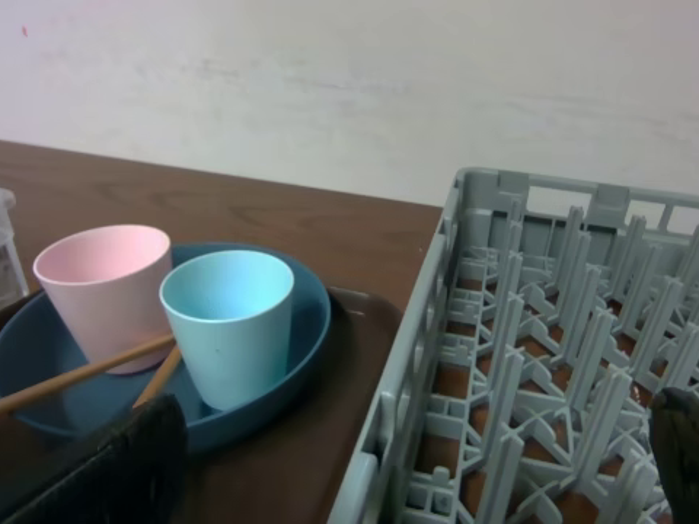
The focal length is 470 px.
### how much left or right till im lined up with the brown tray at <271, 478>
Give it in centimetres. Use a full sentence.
The side offset from the fingertips to the brown tray at <271, 478> works out to 7.9 centimetres to the left.

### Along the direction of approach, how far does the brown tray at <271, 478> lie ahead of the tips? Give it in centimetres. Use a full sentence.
The approach depth from the fingertips to the brown tray at <271, 478> is about 12.1 centimetres.

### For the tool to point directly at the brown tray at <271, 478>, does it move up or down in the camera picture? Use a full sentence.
To point right at the brown tray at <271, 478>, the image-frame shift for the gripper is down.

